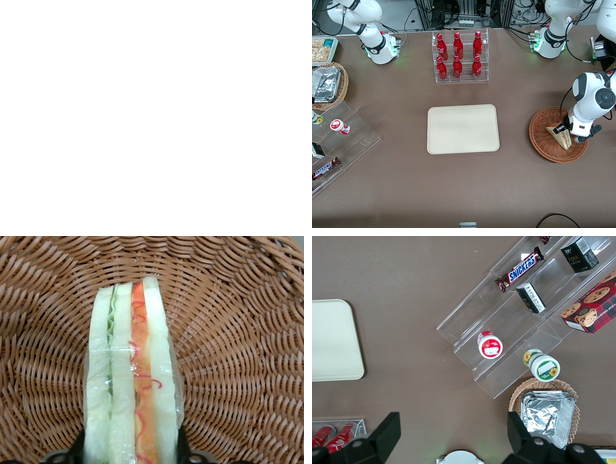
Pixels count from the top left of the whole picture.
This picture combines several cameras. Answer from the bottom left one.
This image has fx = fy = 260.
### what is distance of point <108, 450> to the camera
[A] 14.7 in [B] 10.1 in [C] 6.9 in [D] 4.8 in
[D]

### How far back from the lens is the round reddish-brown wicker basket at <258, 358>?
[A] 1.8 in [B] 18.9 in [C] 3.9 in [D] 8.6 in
[D]

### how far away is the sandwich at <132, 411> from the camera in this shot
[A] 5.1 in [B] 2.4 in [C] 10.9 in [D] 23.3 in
[A]

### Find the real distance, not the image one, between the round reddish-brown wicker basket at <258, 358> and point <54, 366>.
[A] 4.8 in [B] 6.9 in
[B]

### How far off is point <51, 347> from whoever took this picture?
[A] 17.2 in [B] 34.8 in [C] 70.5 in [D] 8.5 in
[D]

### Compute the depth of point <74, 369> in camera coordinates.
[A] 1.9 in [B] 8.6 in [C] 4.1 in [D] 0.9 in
[B]

